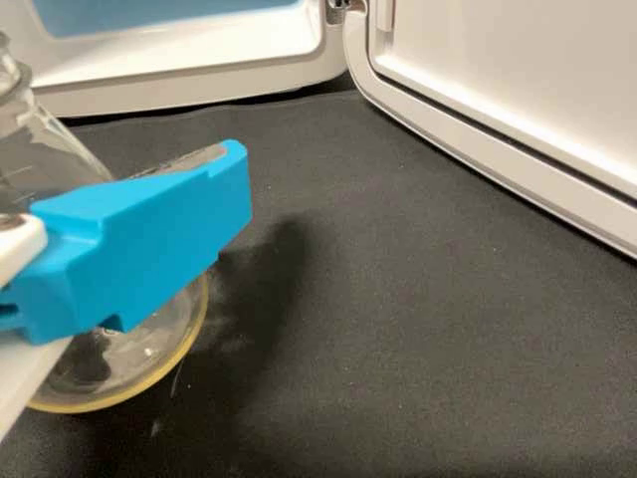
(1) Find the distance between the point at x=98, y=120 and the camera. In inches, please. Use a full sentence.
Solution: The point at x=98, y=120 sits 12.2 in from the camera.
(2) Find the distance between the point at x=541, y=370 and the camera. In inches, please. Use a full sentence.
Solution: The point at x=541, y=370 sits 6.2 in from the camera.
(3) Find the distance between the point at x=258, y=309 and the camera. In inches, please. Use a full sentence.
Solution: The point at x=258, y=309 sits 7.4 in from the camera.
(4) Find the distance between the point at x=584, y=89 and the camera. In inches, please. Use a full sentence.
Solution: The point at x=584, y=89 sits 6.6 in from the camera.
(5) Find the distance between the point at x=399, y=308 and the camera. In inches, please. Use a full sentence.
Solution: The point at x=399, y=308 sits 7.2 in from the camera.
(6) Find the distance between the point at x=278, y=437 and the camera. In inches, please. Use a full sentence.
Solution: The point at x=278, y=437 sits 5.9 in from the camera.
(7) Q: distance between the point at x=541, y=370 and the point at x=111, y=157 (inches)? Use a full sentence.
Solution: In the real scene, the point at x=541, y=370 and the point at x=111, y=157 are separated by 10.3 in, point to point.
